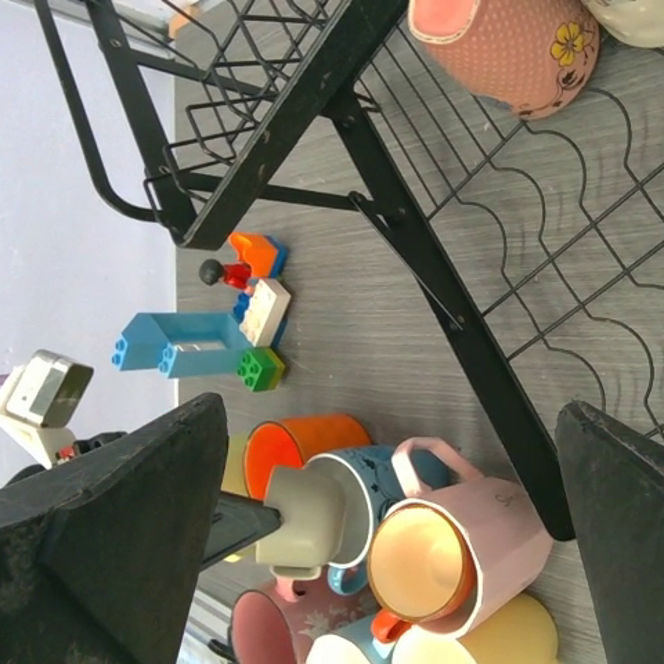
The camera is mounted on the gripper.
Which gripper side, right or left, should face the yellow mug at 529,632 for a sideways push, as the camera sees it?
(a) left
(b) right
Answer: (b) right
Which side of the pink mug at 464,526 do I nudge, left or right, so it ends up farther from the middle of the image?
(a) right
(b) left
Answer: (b) left
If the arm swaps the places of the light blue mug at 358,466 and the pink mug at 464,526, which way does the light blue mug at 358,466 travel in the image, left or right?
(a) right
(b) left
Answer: (a) right
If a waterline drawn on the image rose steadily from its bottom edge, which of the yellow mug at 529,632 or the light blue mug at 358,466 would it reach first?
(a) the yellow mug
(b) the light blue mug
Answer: (a) the yellow mug
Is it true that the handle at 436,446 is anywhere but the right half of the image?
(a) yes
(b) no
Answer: (b) no
